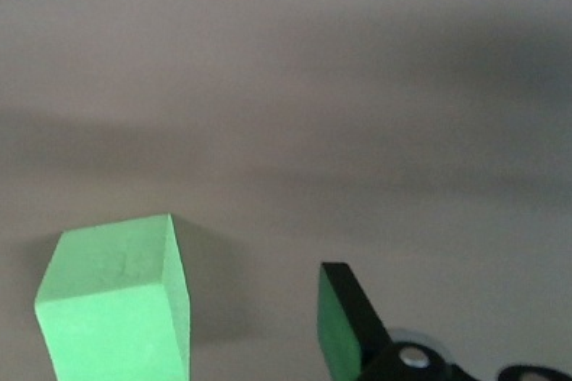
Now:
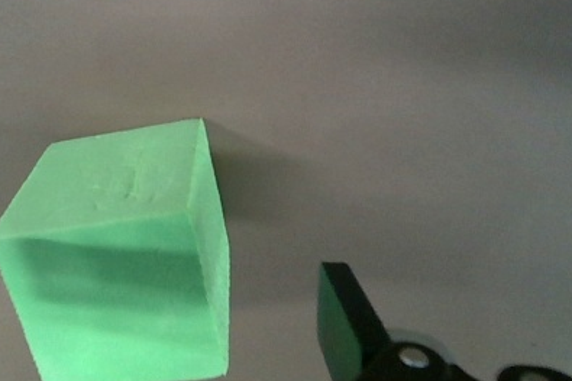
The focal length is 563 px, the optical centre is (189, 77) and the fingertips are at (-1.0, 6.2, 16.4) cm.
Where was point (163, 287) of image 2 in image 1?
[145, 334]
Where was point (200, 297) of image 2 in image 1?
[169, 339]
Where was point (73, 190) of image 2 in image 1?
[85, 269]
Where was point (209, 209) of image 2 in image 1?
[176, 279]
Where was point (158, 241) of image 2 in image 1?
[143, 303]
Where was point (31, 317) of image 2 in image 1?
[59, 358]
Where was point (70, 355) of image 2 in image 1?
out of view
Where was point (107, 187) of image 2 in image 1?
[108, 266]
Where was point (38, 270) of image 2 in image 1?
[65, 324]
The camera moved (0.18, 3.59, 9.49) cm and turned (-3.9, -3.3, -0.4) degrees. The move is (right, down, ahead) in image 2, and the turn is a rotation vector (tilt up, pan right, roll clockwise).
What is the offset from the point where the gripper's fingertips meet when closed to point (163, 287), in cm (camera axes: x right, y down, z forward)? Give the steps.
In image 1: (145, 334)
Lens distortion: small
Without the rotation = (145, 334) rotated by (3.9, 3.3, 0.4) degrees = (177, 288)
Parallax in x = 177 - 163 = 14 px
Pixels from centre = 177 - 189 = -12 px
Depth = (focal length * move right - pixels from centre * move ahead) / parallax = (563 * 0.18 - (-12) * 9.49) / 14 = (101.34 - (-113.88)) / 14 = 215.22 / 14 = 15.4 cm
Right of the camera = (x - centre x) * depth / focal length = (163 - 189) * 15.4 / 563 = -0.7 cm
Down from the camera = (y - centre y) * depth / focal length = (287 - 77) * 15.4 / 563 = 5.7 cm
From the fingertips = (right, down, depth) - fingertips = (-0.7, 5.7, 15.4) - (-1.0, 6.2, 16.4) = (0.3, -0.5, -1.0) cm
Between the fingers? yes
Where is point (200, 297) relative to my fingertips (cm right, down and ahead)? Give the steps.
In image 1: (169, 339)
Lens distortion: small
Without the rotation = (169, 339) rotated by (3.9, 3.3, 0.4) degrees = (200, 294)
Parallax in y = 294 - 297 = -3 px, too small to triangulate
Depth by eye: about 15.7 cm
Right of the camera = (x - centre x) * depth / focal length = (200 - 189) * 15.7 / 563 = 0.3 cm
Down from the camera = (y - centre y) * depth / focal length = (297 - 77) * 15.7 / 563 = 6.1 cm
From the fingertips = (right, down, depth) - fingertips = (0.3, 6.1, 15.7) - (-1.0, 6.2, 16.4) = (1.3, -0.1, -0.7) cm
Between the fingers? yes
